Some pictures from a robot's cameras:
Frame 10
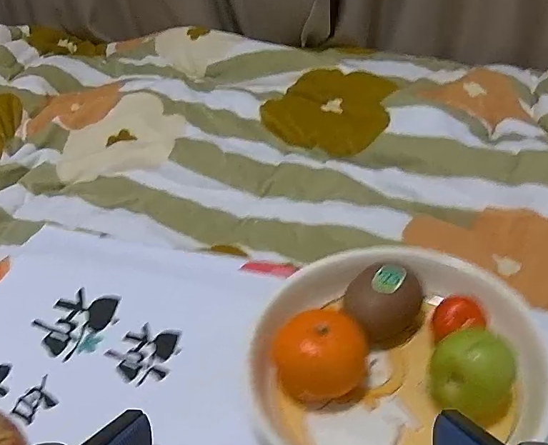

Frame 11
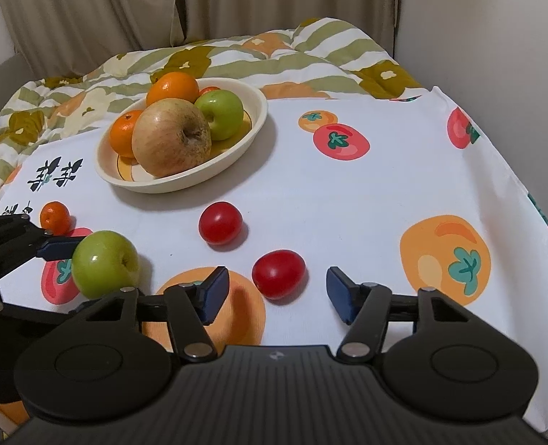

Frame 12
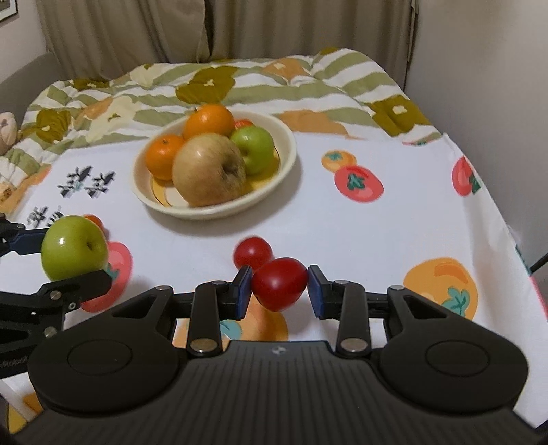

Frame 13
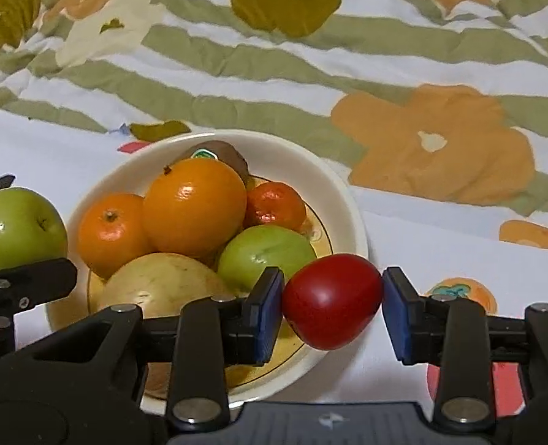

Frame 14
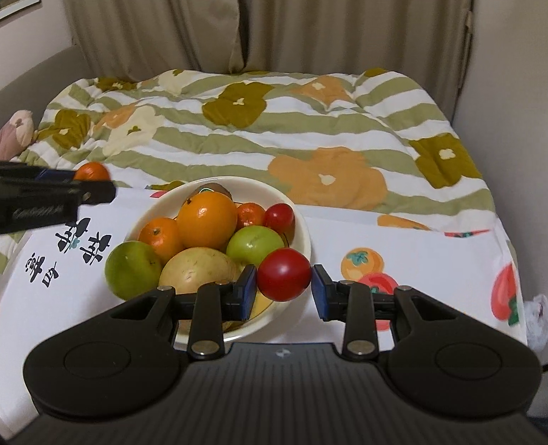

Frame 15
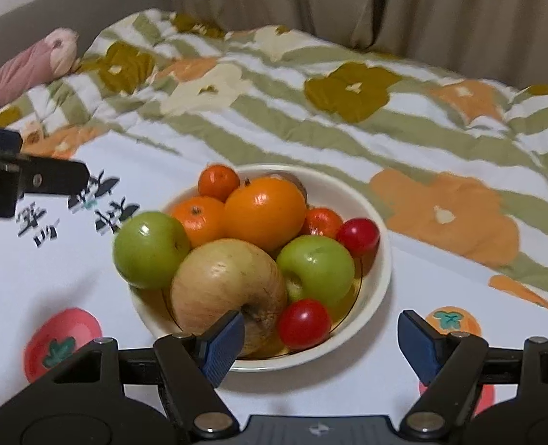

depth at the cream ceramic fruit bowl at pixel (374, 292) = 22.8 cm
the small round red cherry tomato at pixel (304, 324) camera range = 20.4 cm
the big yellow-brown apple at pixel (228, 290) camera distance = 19.2 cm
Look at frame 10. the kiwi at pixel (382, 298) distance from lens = 33.2 cm
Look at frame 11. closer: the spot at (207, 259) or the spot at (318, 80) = the spot at (207, 259)
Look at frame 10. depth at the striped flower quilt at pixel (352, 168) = 85.5 cm
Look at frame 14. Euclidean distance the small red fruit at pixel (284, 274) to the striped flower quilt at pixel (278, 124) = 65.7 cm
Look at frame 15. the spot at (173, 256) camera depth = 22.2 cm
